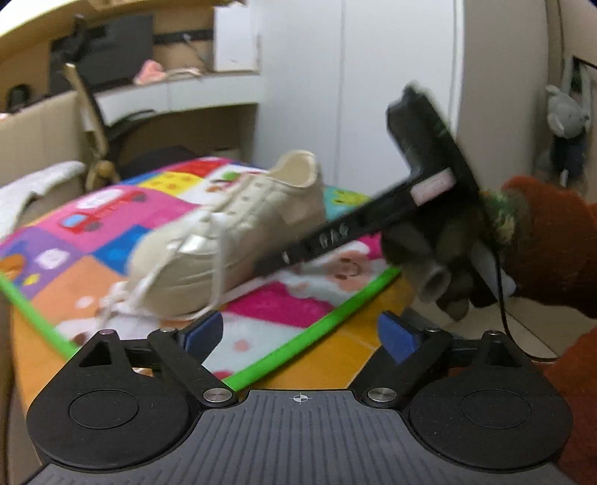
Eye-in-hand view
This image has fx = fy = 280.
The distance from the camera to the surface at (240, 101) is 124.9 centimeters.
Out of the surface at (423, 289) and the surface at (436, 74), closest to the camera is the surface at (423, 289).
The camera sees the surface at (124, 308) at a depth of 21.9 centimeters.
